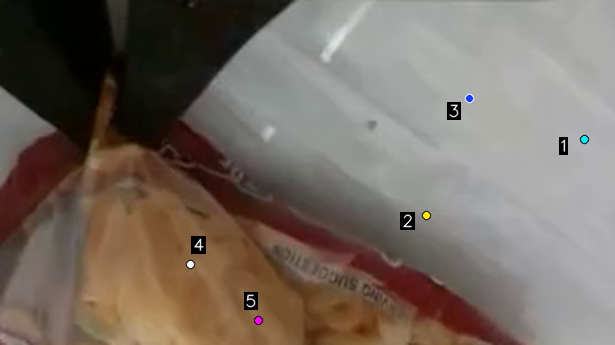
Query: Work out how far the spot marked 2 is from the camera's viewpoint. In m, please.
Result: Approx. 0.126 m.
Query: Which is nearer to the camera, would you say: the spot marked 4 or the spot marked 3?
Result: The spot marked 4.
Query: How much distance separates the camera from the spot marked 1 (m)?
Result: Approx. 0.122 m.
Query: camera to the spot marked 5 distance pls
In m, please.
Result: Approx. 0.096 m.
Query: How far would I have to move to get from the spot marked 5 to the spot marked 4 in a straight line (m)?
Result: Approx. 0.014 m.
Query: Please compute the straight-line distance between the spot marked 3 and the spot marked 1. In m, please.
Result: Approx. 0.022 m.
